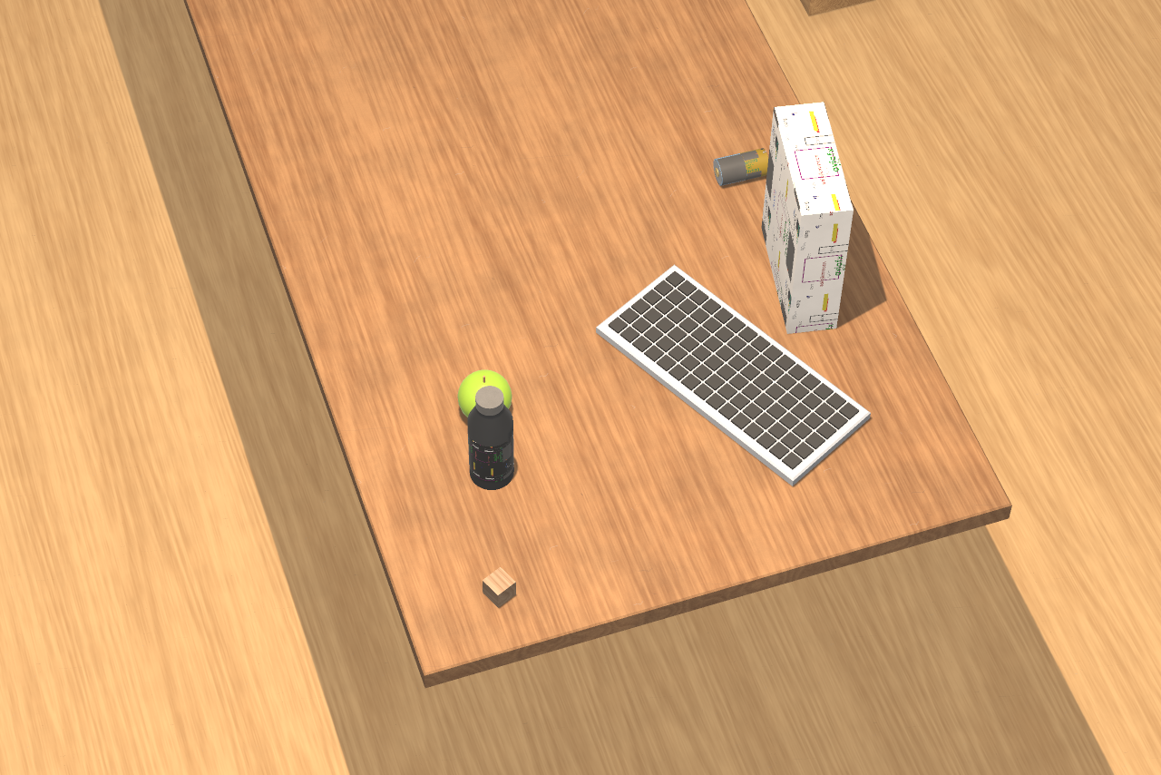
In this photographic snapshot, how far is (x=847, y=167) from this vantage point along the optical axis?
13.860 feet

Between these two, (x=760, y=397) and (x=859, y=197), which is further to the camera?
(x=859, y=197)

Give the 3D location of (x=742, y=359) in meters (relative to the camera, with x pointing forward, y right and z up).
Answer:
(2.946, 0.183, 0.031)

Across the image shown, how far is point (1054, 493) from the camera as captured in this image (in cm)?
385.0

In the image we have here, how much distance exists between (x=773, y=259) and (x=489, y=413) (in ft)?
1.484

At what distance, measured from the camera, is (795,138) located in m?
2.885

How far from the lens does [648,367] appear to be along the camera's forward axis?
294.3 cm

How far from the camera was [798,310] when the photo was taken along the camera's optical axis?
116.39 inches

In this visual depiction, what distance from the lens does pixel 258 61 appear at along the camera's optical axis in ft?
10.612

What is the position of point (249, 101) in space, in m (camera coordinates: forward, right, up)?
(3.195, -0.405, 0.350)

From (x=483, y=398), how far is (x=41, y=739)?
1.151 m

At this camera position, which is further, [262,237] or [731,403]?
[262,237]

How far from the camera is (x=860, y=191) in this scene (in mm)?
4194

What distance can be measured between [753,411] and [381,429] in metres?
0.414

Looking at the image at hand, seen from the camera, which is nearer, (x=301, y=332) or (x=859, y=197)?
(x=301, y=332)

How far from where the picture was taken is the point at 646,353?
2950mm

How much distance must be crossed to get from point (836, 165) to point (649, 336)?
0.959ft
